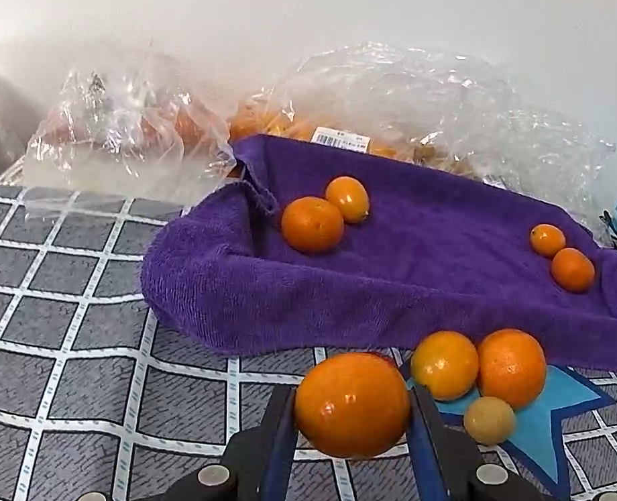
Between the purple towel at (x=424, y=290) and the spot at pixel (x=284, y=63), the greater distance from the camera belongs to the spot at pixel (x=284, y=63).
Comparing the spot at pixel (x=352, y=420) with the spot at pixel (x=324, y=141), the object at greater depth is the spot at pixel (x=324, y=141).
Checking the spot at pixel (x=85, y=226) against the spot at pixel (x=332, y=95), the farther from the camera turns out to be the spot at pixel (x=332, y=95).
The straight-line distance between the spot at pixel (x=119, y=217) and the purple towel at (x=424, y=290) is 199 millimetres.
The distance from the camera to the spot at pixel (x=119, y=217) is 257 millimetres.
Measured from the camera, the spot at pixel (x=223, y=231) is 199 millimetres away.
